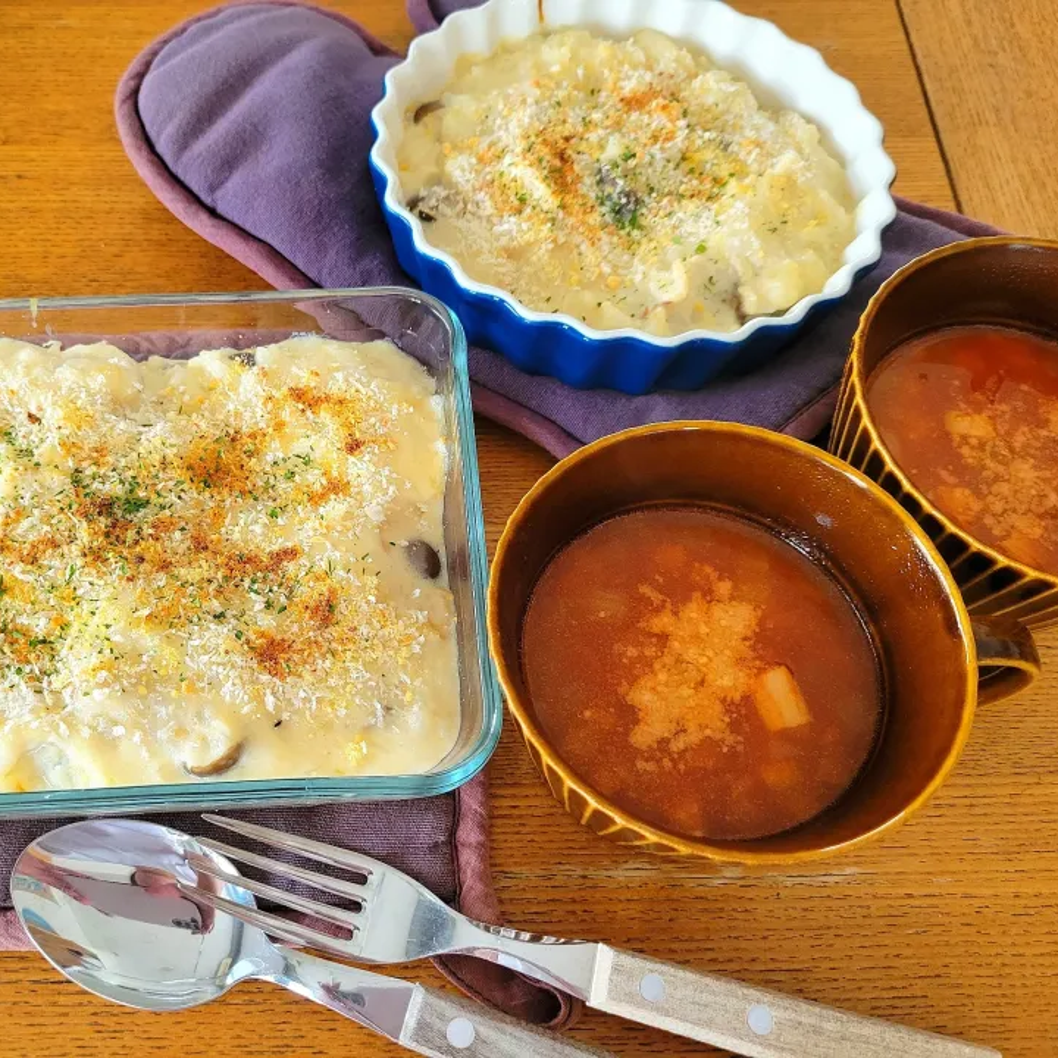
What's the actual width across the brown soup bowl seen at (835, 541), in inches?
around 4.7 in
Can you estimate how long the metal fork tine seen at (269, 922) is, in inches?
around 1.8 in
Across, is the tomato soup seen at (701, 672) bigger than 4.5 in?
no
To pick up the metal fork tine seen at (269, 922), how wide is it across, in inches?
around 0.2 in
